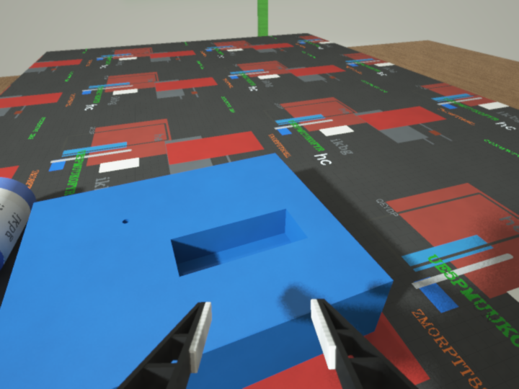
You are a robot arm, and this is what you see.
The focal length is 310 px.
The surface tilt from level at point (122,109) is 0°.
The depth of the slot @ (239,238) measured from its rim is 2.2 centimeters.
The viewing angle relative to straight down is 54°.
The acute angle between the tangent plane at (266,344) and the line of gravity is 0°.
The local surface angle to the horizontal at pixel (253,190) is 0°.
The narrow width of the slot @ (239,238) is 3.0 centimeters.
